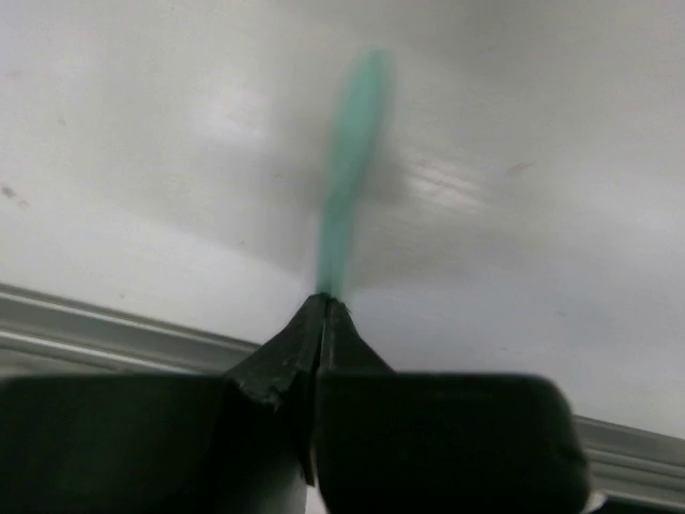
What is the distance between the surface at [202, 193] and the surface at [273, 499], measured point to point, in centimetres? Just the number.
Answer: 9.8
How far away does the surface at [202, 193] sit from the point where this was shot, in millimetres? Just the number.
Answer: 135
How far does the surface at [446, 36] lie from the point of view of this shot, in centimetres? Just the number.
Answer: 10.7
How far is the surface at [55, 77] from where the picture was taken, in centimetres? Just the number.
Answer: 11.2
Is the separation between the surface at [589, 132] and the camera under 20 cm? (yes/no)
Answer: Yes
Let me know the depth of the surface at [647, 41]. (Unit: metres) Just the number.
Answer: 0.107
